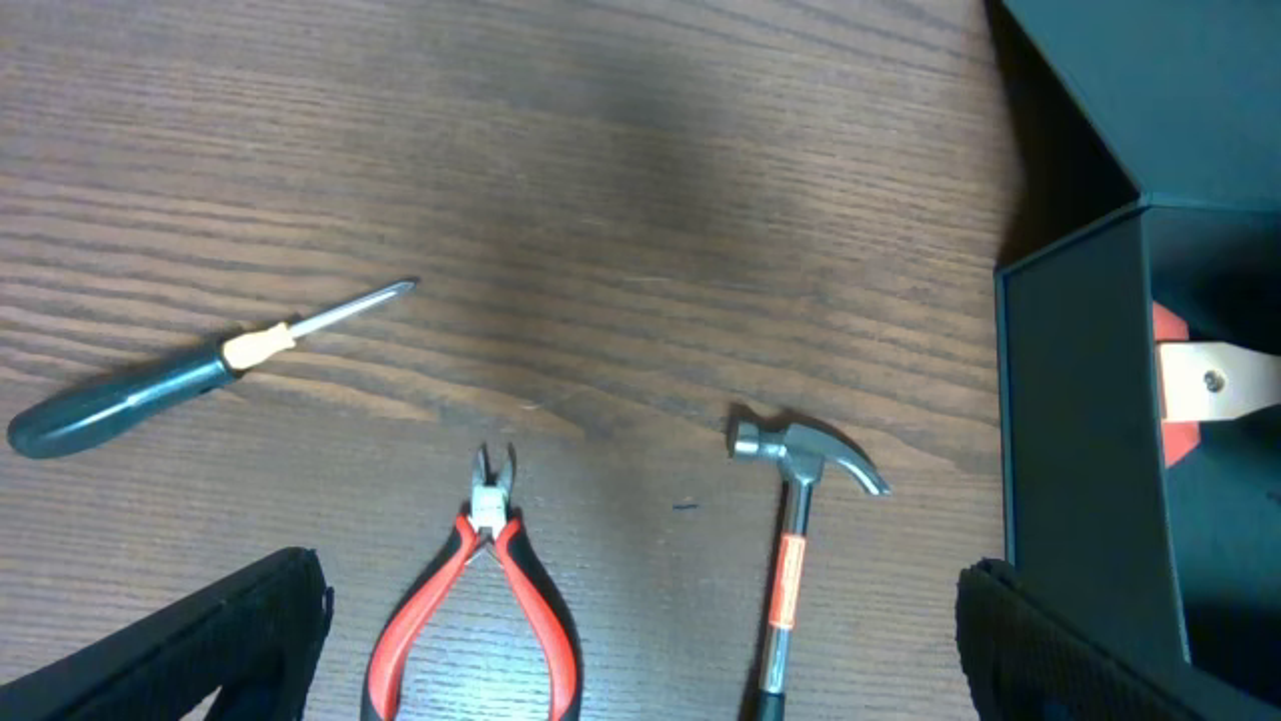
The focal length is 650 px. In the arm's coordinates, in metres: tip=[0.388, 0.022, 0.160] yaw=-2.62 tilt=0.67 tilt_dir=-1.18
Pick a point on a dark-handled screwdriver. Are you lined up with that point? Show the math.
Dark-handled screwdriver: pixel (73, 421)
Spot straight below the gripper: (596, 532)
Gap right in the picture ≈ -0.190 m
Gap up in the picture ≈ 0.038 m
Picture right, in the arm's axes = (cos(yaw), sin(yaw)) = (cos(-2.62), sin(-2.62)) = (-0.867, -0.498)
Picture up, in the arm's axes = (-sin(yaw), cos(yaw)) = (0.498, -0.867)
Move = gap right × picture right + gap up × picture up = -0.190 × (-0.867, -0.498) + 0.038 × (0.498, -0.867) = (0.184, 0.062) m
Target = tip + move = (0.388, 0.022) + (0.184, 0.062) = (0.572, 0.084) m
Distance to move = √(0.184² + 0.062²) = 0.194 m
Lined up (within 0.02 m)? 0.194 ≥ 0.02, so no
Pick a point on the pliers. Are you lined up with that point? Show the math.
Pliers: pixel (487, 523)
Spot straight below the gripper: (596, 532)
Gap right in the picture ≈ -0.042 m
Gap up in the picture ≈ 0.003 m
Picture right, in the arm's axes = (cos(yaw), sin(yaw)) = (cos(-2.62), sin(-2.62)) = (-0.867, -0.498)
Picture up, in the arm's axes = (-sin(yaw), cos(yaw)) = (0.498, -0.867)
Move = gap right × picture right + gap up × picture up = -0.042 × (-0.867, -0.498) + 0.003 × (0.498, -0.867) = (0.038, 0.018) m
Target = tip + move = (0.388, 0.022) + (0.038, 0.018) = (0.426, 0.040) m
Distance to move = √(0.038² + 0.018²) = 0.042 m
Lined up (within 0.02 m)? 0.042 ≥ 0.02, so no
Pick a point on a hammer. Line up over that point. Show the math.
Hammer: pixel (803, 447)
Spot straight below the gripper: (596, 532)
Gap right in the picture ≈ 0.083 m
Gap up in the picture ≈ 0.034 m
Picture right, in the arm's axes = (cos(yaw), sin(yaw)) = (cos(-2.62), sin(-2.62)) = (-0.867, -0.498)
Picture up, in the arm's axes = (-sin(yaw), cos(yaw)) = (0.498, -0.867)
Move = gap right × picture right + gap up × picture up = 0.083 × (-0.867, -0.498) + 0.034 × (0.498, -0.867) = (-0.055, -0.071) m
Target = tip + move = (0.388, 0.022) + (-0.055, -0.071) = (0.333, -0.049) m
Distance to move = √((-0.055)² + (-0.071)²) = 0.090 m
Lined up before moving (within 0.02 m)? 0.090 ≥ 0.02, so no
